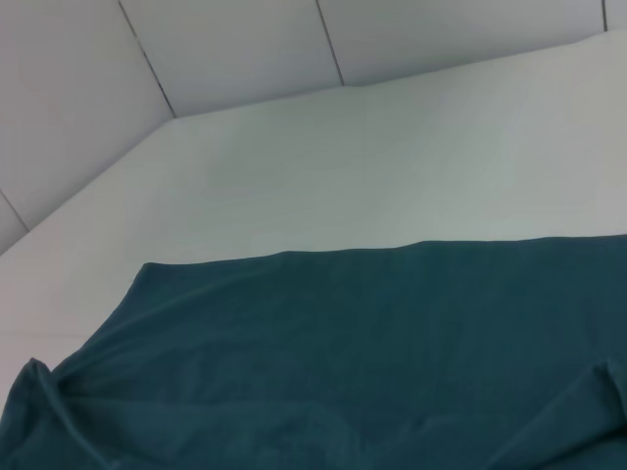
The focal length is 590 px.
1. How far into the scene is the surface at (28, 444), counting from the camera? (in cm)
I'd estimate 49.1 cm.
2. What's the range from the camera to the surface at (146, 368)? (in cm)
It's about 52.8 cm away.
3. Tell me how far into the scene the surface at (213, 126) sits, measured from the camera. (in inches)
Its depth is about 43.1 in.
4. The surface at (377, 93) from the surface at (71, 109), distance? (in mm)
Close to 529 mm.
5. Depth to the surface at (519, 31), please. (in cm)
Estimated at 84.1 cm.
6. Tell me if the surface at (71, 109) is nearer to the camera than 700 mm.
No.
